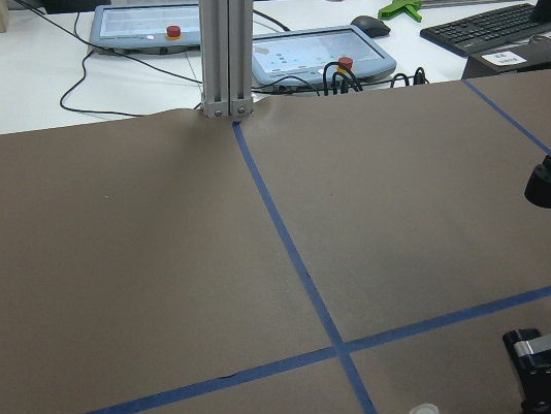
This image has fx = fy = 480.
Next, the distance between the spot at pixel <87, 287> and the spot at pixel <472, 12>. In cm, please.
129.0 centimetres
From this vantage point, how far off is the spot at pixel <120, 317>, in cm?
41.9 centimetres
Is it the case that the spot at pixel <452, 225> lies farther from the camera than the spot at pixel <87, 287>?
yes
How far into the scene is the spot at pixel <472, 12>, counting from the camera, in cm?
131.7 centimetres
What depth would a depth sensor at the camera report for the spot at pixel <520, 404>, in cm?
37.7 centimetres
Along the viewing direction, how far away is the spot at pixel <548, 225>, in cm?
53.2 centimetres
